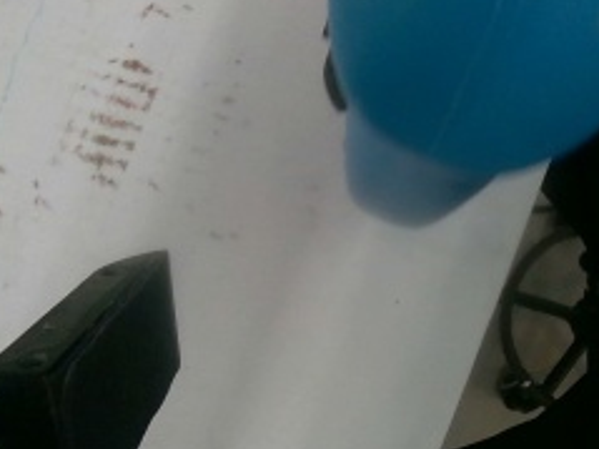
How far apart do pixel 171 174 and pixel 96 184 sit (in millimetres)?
42

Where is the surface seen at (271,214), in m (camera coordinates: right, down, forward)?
(-0.015, -0.005, 0.311)

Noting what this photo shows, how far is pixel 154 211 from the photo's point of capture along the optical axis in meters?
0.312

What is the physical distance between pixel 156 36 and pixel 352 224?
0.153m

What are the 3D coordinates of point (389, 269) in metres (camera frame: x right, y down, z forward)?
(0.052, 0.026, 0.308)

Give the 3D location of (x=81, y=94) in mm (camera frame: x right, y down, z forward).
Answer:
(-121, -73, 315)

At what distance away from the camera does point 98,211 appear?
31.2 centimetres

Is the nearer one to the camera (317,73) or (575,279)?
(317,73)

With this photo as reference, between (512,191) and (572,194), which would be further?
(572,194)

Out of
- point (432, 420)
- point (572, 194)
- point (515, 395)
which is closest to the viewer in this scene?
point (432, 420)

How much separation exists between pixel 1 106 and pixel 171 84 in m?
0.095

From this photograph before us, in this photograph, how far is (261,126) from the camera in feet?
1.027

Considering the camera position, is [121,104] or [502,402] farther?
[502,402]

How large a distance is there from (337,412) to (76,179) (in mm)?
196

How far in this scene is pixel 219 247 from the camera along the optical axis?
0.310 metres

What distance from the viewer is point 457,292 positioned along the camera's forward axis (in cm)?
30.7

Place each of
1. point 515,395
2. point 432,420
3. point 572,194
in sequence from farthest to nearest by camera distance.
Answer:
1. point 515,395
2. point 572,194
3. point 432,420

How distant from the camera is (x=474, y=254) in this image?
1.011 feet

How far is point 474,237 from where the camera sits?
30.8 cm

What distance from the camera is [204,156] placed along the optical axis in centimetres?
31.3

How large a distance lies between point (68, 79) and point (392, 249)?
0.205 meters

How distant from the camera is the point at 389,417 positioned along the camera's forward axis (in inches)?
11.97

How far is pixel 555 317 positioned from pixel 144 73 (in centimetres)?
81.2
